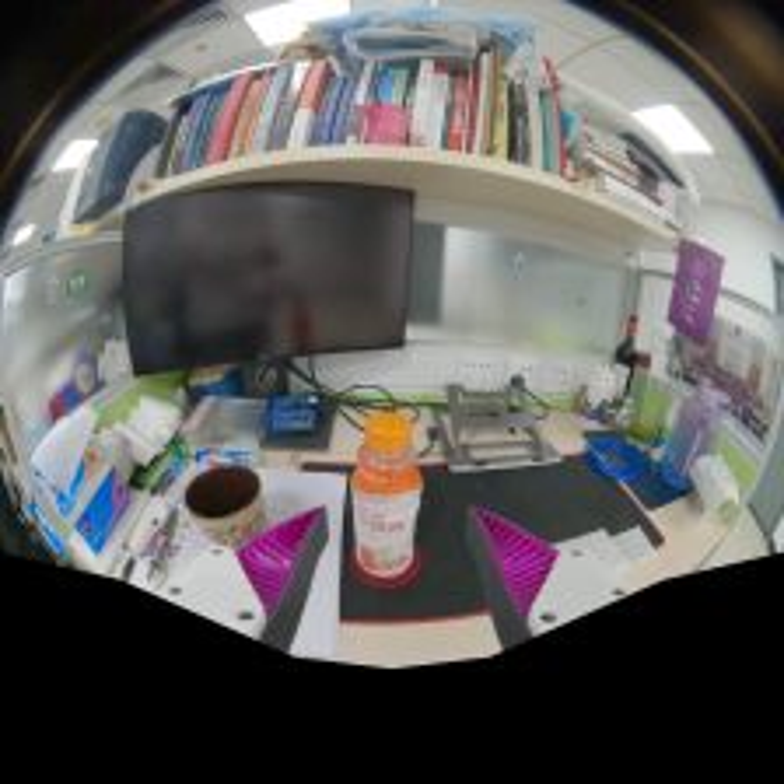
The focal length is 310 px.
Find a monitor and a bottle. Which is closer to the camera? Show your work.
Monitor: at (239, 274), depth: about 44.5 cm
Bottle: at (386, 481), depth: about 22.8 cm
Comparison: 22.8 < 44.5
Answer: bottle
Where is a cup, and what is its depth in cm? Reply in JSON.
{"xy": [225, 502], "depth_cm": 31.5}
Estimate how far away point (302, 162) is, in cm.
32.3
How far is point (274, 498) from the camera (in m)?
0.404
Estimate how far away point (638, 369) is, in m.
0.586
